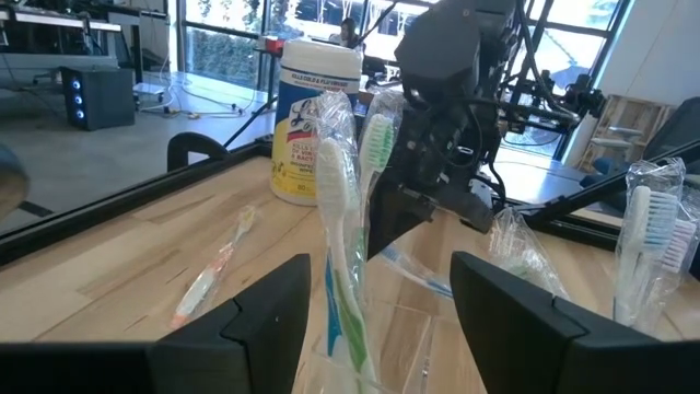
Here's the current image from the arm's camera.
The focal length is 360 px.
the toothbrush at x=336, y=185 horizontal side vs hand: Left.
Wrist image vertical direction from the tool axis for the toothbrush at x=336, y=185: Up.
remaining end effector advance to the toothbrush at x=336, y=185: 4.1 cm.
